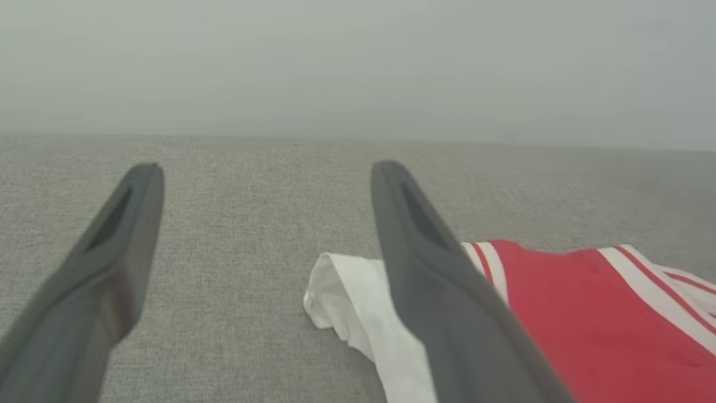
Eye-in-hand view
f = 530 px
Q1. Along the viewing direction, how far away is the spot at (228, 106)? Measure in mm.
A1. The camera is 585 millimetres from the spot at (228, 106).

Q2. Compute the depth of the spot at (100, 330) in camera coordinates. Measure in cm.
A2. Depth: 7.1 centimetres.

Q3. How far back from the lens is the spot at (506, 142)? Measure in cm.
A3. 70.9 centimetres, roughly.

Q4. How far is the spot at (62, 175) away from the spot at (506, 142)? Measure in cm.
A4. Straight line: 54.6 centimetres.

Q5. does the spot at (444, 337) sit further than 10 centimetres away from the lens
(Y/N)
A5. N

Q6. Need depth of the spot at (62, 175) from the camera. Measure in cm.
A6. Estimated at 33.0 centimetres.

